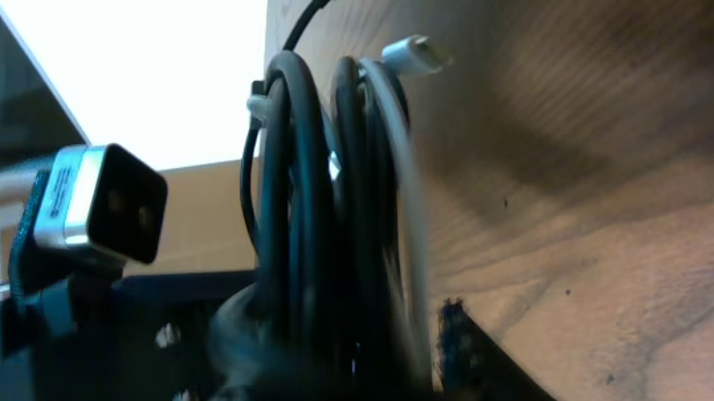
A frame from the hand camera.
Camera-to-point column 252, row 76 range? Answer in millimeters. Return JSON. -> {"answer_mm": 824}
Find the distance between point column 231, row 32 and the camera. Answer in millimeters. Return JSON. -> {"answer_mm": 706}
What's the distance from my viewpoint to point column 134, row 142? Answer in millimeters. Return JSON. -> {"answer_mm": 934}
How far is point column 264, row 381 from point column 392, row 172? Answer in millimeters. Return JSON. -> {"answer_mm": 54}
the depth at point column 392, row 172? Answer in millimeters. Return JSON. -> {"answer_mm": 104}
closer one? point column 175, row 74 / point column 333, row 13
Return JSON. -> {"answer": "point column 333, row 13"}
